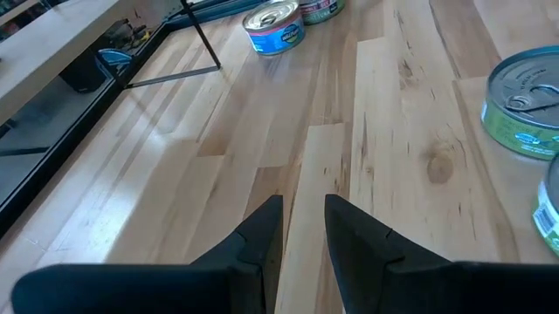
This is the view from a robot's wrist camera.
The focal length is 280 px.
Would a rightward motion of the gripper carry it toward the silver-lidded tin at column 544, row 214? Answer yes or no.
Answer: yes
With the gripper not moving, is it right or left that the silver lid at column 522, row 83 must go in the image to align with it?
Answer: left
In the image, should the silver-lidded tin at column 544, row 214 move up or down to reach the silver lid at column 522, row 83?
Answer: up
